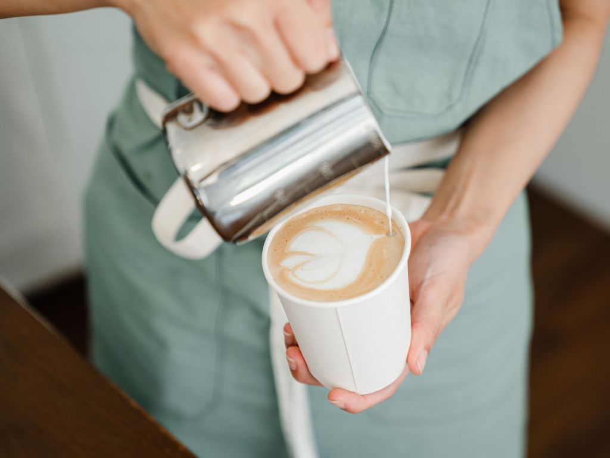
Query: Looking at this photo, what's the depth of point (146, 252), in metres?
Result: 0.702 m from the camera.
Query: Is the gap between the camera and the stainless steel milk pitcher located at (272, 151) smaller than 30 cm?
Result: No.
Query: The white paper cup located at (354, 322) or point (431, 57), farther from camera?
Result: Point (431, 57), I'd say.
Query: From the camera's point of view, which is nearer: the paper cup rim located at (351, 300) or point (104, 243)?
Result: That would be the paper cup rim located at (351, 300).
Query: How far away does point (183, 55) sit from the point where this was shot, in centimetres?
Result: Approximately 44.1 cm.
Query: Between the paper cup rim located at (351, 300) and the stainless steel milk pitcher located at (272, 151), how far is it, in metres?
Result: Somewhere around 0.088 m.
